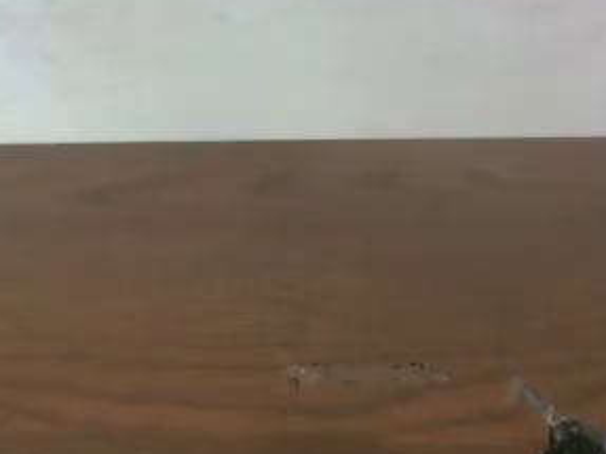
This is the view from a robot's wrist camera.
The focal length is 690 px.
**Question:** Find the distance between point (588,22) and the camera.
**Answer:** 23.3 inches from the camera.

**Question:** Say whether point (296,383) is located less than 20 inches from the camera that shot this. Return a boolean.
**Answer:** True

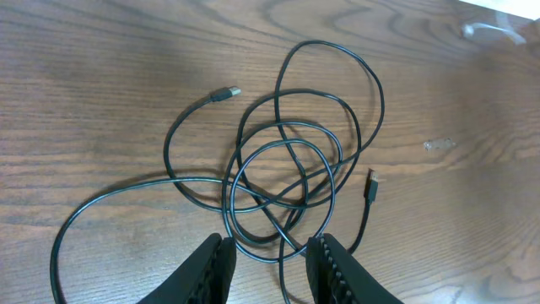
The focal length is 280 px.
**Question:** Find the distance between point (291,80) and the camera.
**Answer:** 14.4 inches from the camera.

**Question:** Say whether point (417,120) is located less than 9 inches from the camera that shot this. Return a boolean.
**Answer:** False

